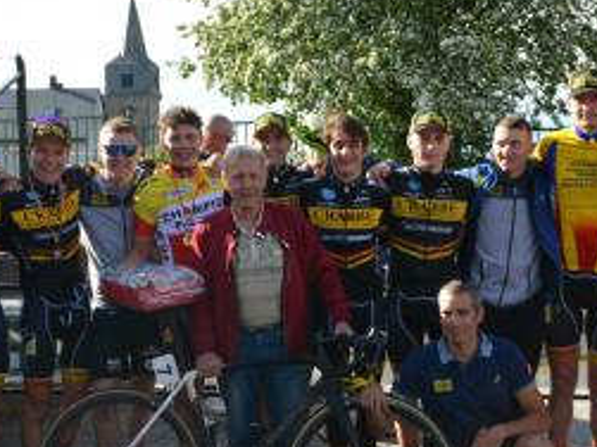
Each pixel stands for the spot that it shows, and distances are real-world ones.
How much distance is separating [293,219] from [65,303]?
4.16 ft

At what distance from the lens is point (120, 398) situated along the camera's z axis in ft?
15.4

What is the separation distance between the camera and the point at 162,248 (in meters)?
5.27

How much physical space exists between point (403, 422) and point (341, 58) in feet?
60.1

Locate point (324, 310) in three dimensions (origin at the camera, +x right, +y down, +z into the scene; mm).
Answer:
(128, 423, 5108)

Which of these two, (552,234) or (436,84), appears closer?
(552,234)

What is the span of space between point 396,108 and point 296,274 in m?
19.3

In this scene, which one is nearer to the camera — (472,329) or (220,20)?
(472,329)

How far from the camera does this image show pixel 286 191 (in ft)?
18.1

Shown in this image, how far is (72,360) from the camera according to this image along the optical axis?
5305 mm

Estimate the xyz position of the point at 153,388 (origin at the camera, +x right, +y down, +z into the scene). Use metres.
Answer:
(-0.73, 0.84, 5.30)

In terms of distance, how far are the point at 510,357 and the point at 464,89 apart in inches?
693

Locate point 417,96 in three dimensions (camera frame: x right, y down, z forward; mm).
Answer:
(2505, -2677, 22204)

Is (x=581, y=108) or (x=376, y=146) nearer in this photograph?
(x=581, y=108)

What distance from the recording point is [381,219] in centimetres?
540

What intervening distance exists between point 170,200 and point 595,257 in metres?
2.16

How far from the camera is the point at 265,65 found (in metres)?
23.4

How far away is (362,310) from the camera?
545 centimetres

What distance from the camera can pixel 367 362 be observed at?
4712 mm

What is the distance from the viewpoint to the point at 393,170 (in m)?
5.46

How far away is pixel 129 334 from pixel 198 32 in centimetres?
2134
